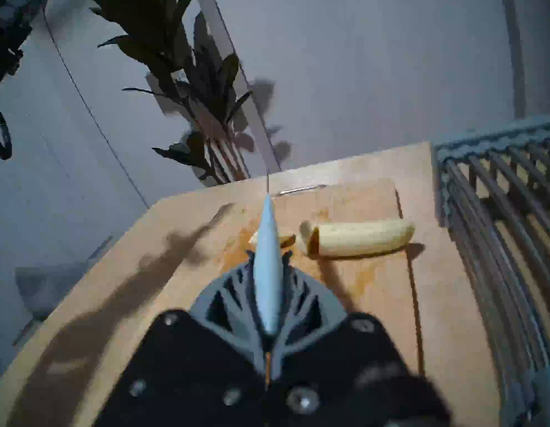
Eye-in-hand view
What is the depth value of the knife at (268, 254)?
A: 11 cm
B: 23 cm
A
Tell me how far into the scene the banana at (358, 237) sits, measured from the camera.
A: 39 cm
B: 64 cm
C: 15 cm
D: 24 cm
D
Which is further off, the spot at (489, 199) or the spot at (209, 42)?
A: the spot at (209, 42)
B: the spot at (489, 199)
A
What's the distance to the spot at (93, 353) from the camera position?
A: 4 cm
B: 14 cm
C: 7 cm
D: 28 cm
D
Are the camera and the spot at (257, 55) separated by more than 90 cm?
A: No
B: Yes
B
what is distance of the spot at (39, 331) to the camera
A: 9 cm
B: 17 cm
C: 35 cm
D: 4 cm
C
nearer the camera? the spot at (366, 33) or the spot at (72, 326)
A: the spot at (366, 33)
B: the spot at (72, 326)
B
